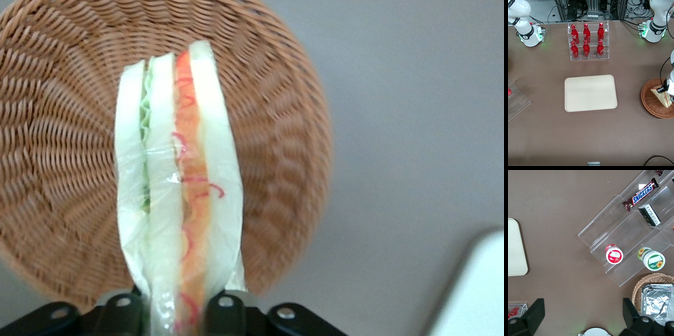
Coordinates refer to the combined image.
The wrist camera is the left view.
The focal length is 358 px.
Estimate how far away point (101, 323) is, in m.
0.11
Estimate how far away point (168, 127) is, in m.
0.15
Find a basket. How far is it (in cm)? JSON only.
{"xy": [26, 147], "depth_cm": 32.0}
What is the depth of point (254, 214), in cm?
31.8
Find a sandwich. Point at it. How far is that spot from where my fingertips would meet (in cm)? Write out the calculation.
Where the fingertips would meet: pixel (185, 273), depth ≈ 16.3 cm
Sandwich: pixel (176, 209), depth ≈ 13.4 cm
Ahead = object depth - fingertip depth = 13.4 - 16.3 = -2.9 cm
Right of the fingertips ≈ -0.1 cm
Down from the fingertips ≈ -3.4 cm
Straight-line distance = √(ahead² + right² + down²) = √((-2.9)² + (-0.1)² + (-3.4)²) = 4.5 cm
